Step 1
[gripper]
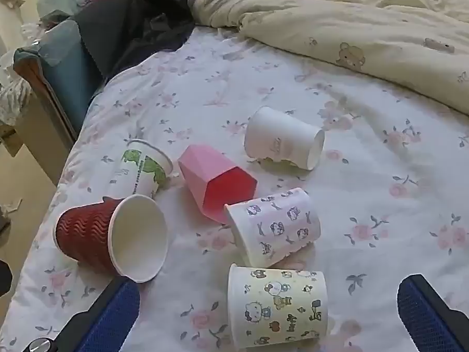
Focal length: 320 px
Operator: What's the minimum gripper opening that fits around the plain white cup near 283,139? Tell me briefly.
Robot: Around 59 mm across.
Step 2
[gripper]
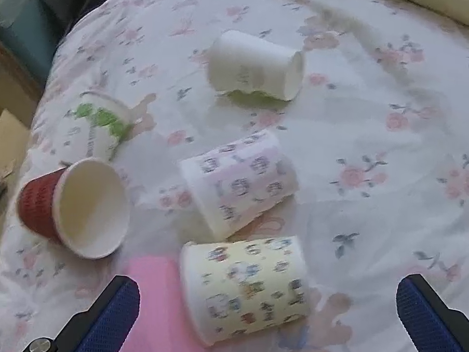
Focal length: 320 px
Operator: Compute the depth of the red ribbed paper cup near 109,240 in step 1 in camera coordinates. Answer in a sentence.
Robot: I'd say 257 mm.
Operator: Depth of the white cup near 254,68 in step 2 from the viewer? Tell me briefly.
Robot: Somewhere near 286 mm.
